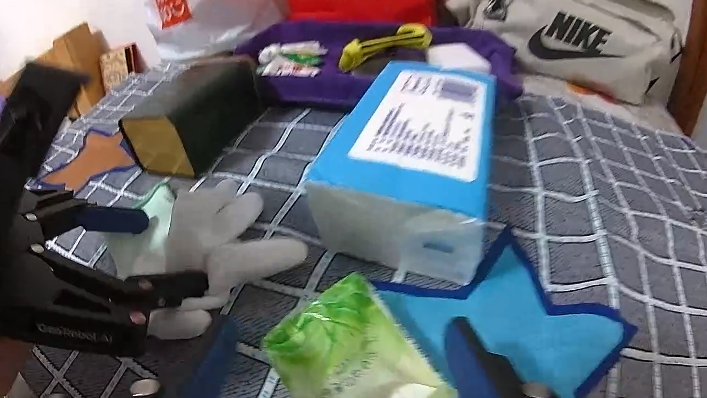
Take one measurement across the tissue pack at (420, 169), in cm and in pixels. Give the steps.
True span ≈ 8.4 cm
Opposite edges: (320, 153), (487, 181)
Span in the image = √((487 - 320)² + (181 - 153)²) = 169 px
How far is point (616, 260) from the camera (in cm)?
15.9
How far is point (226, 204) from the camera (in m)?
0.204
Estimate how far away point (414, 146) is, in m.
0.166
